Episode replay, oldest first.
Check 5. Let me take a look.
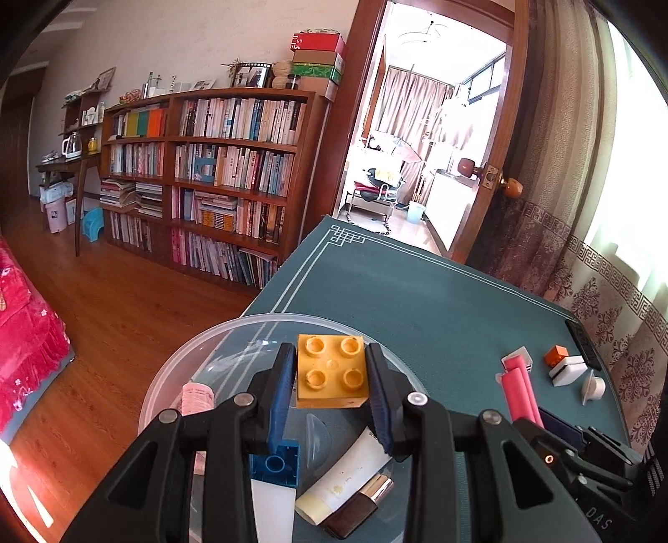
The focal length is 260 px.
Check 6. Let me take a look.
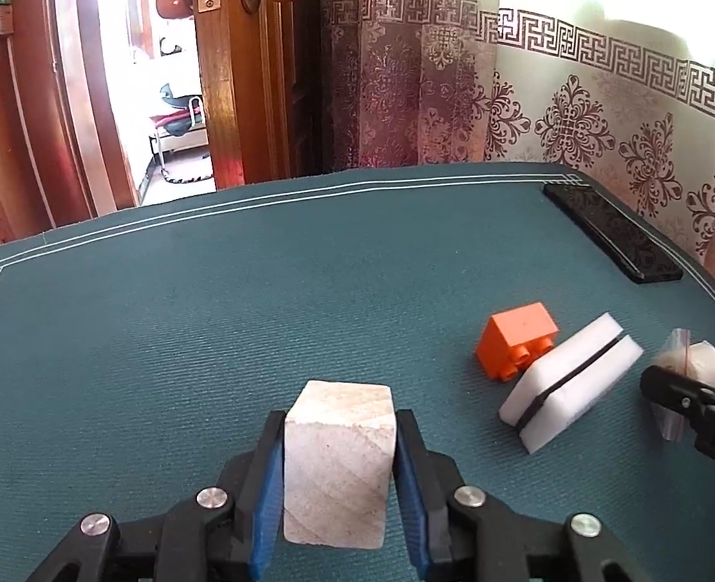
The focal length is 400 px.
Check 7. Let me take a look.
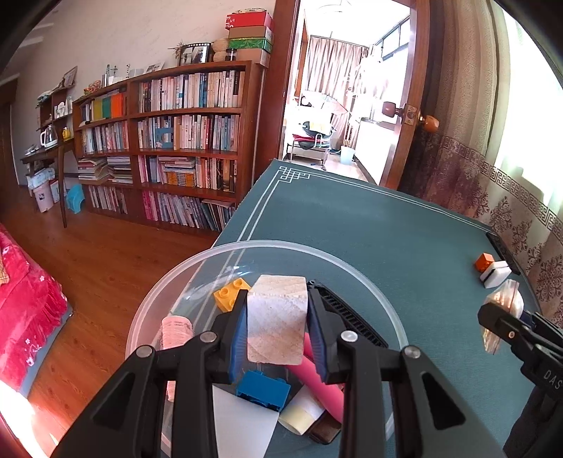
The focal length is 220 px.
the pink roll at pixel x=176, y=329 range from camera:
14.5 centimetres.
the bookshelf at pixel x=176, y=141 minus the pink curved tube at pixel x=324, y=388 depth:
97.0 centimetres.
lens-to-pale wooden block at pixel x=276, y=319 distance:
10.0 centimetres.
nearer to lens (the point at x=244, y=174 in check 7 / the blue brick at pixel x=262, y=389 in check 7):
The blue brick at pixel x=262, y=389 in check 7.
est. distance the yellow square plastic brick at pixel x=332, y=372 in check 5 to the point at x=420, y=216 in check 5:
393.4 centimetres.
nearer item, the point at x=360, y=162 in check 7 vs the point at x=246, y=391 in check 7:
The point at x=246, y=391 in check 7.
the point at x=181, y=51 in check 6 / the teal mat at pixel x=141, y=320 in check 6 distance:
439.8 centimetres.
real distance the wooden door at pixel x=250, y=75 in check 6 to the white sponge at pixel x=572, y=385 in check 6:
45.7 centimetres.
